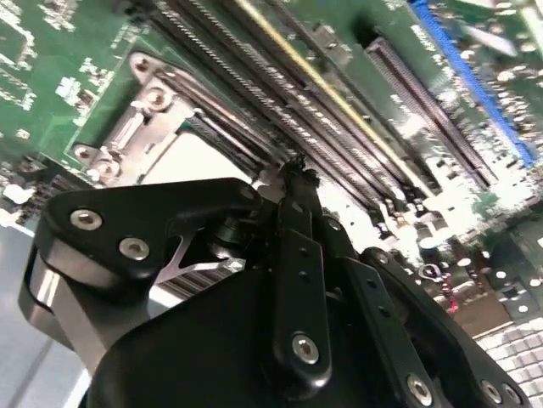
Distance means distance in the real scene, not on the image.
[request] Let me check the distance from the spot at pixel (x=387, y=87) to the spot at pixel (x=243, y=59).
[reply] Around 5.9 cm, point to point.
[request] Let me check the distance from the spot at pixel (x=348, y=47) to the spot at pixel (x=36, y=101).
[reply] Around 13.4 cm, point to point.
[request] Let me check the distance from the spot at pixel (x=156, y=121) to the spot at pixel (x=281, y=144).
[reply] Around 5.5 cm, point to point.
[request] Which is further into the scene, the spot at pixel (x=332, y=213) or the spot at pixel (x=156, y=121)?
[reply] The more distant is the spot at pixel (x=332, y=213).
